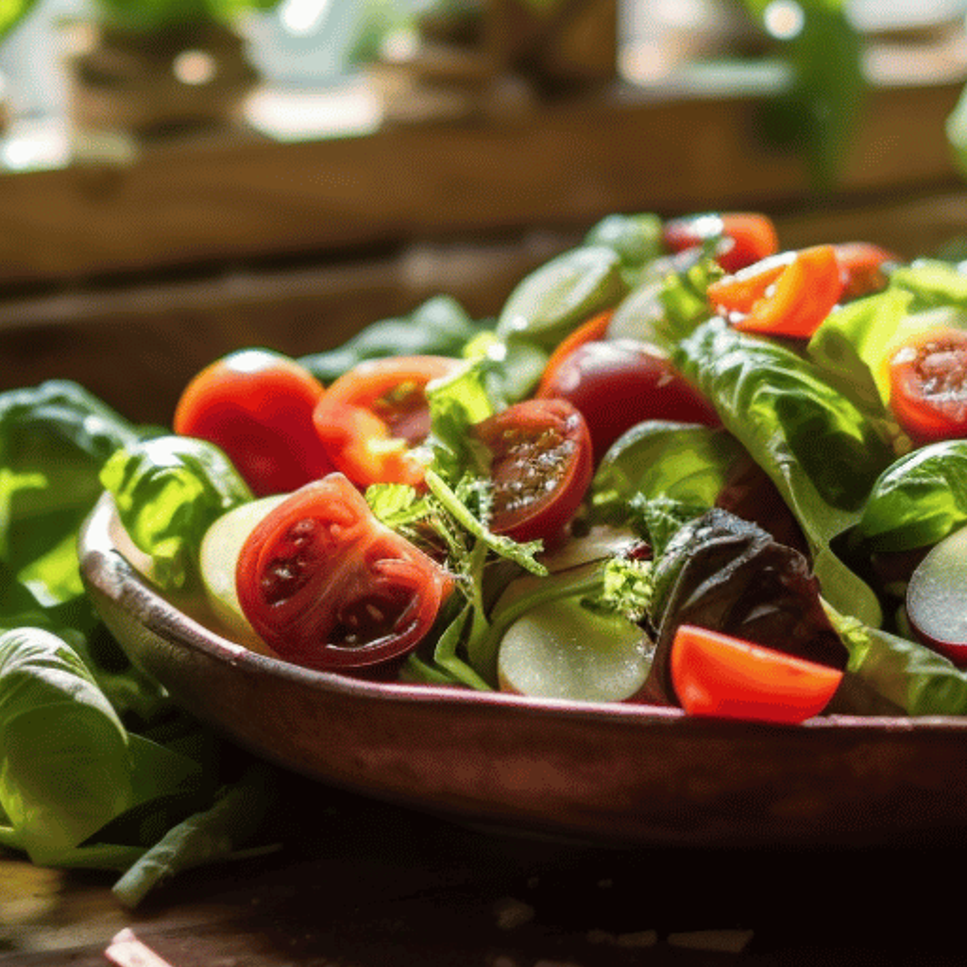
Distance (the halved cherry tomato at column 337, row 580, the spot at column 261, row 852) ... 0.059 metres
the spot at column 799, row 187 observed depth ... 1.043 metres
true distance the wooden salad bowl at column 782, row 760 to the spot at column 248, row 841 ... 0.128 metres
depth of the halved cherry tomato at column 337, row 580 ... 0.648 metres
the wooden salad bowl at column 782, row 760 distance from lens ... 0.607 metres
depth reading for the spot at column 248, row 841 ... 0.675 metres
